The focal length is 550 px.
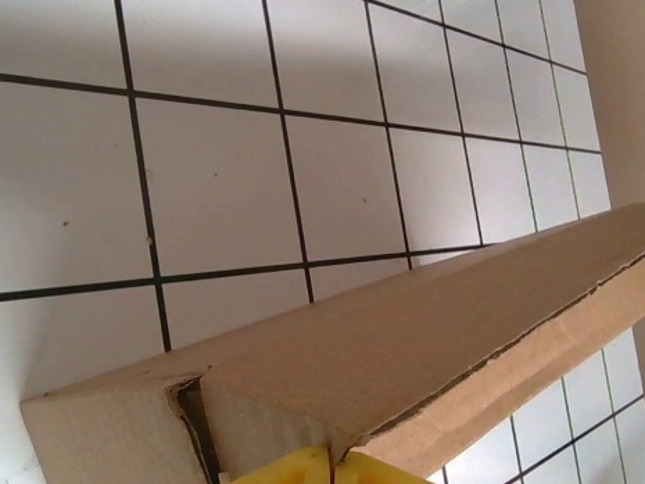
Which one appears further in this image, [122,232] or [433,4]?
[433,4]

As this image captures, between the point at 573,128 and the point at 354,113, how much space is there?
36.2 centimetres

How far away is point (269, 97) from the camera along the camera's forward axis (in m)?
0.354

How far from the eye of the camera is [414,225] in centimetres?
42.4

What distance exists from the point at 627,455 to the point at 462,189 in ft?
1.256

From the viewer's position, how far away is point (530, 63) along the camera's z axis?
0.598 metres

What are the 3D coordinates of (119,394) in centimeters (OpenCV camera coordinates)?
(-5.8, 4.3, 15.3)

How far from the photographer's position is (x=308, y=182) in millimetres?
362

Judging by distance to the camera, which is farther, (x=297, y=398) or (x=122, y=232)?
(x=122, y=232)

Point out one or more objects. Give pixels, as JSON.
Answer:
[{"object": "box", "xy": [433, 332]}]

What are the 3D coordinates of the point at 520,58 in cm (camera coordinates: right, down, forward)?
(20.7, -19.1, 58.5)

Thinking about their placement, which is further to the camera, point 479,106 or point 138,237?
point 479,106

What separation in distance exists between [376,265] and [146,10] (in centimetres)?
21.4

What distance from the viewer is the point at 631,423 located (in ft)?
2.035

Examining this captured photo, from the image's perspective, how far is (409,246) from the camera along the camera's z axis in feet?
1.369

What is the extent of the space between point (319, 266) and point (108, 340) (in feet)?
0.466

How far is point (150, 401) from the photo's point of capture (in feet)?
0.458

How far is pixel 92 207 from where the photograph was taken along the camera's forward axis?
0.268 meters
